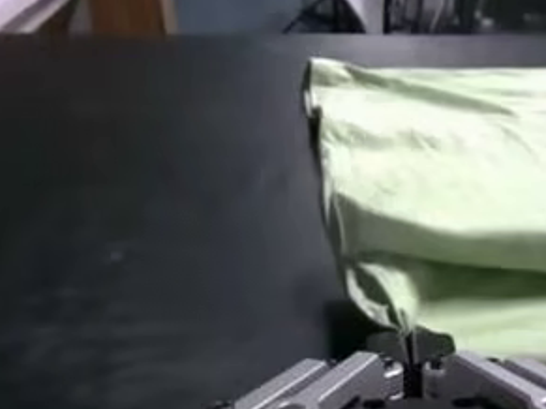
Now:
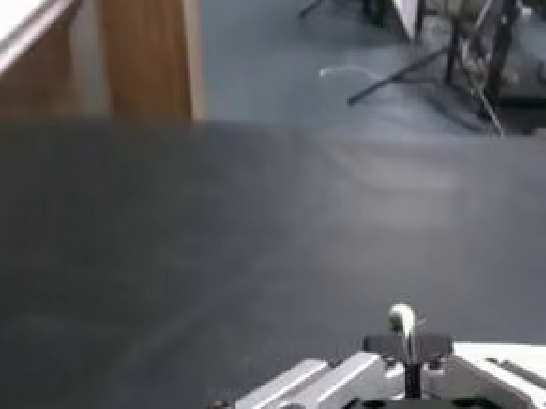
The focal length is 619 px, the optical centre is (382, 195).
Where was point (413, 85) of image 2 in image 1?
hidden
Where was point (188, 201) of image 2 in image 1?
[167, 65]
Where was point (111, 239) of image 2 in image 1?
[119, 79]
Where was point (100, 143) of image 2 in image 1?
[106, 43]
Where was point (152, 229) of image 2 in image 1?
[145, 76]
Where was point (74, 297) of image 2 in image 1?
[99, 99]
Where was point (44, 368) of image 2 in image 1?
[86, 122]
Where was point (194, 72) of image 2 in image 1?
hidden
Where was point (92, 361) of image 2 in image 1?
[113, 119]
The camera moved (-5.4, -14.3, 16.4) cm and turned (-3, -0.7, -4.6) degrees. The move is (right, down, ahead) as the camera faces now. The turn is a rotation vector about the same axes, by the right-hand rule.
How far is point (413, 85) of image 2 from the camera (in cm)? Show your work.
Match in image 1: hidden, so can't triangulate
Depth ≈ 253.2 cm
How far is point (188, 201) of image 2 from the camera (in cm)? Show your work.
Match in image 1: (167, 65)
Lens distortion: small
With the camera's turn undone = (167, 65) rotated by (3, 0.7, 4.6) degrees = (185, 15)
Parallax in y = 15 − 201 = -186 px
Pixels from centre = 15 − 195 = -180 px
Depth = (focal length × move down − pixels from centre × move ahead) ÷ parallax = (619 × (-14.3) − (-180) × 16.4) ÷ (-186) = (-8851.7 − (-2952)) ÷ (-186) = -5899.7 ÷ (-186) = 31.7 cm
